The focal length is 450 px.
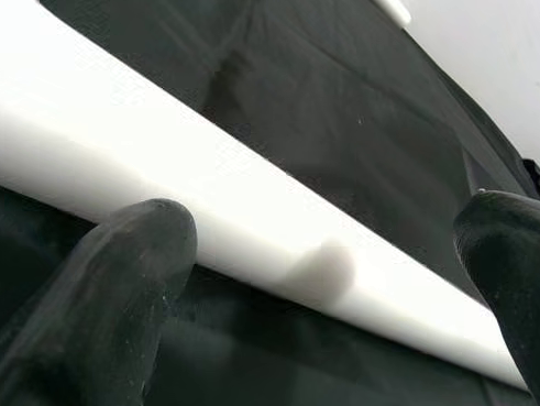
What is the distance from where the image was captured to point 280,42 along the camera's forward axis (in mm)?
258

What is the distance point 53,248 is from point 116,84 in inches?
1.62

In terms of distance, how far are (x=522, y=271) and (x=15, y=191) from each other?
0.356ft

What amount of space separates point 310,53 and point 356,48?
10.2 cm

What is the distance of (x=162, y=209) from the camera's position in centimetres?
9.1

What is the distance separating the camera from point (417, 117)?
0.388 m

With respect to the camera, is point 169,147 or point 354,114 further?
point 354,114

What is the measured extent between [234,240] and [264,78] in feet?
0.396

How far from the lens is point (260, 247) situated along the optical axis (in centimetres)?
12.5

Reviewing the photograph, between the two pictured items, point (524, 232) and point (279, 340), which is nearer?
point (524, 232)

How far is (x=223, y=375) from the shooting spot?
120 mm

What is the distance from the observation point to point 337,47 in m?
0.332

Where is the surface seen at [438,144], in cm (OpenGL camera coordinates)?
(15.0, 5.2, -39.0)

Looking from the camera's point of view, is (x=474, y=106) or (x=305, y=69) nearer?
(x=305, y=69)

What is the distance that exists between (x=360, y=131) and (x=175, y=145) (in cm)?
18.5

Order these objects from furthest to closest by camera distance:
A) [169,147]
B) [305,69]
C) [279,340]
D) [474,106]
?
[474,106]
[305,69]
[279,340]
[169,147]

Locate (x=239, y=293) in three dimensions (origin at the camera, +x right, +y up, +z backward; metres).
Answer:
(-0.009, -0.028, -0.142)

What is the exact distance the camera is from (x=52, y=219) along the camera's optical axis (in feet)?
0.369

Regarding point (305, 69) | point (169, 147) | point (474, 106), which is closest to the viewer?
point (169, 147)

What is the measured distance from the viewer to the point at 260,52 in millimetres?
230

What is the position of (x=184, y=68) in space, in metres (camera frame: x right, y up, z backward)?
(-0.032, 0.051, -0.172)

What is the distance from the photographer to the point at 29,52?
87 millimetres
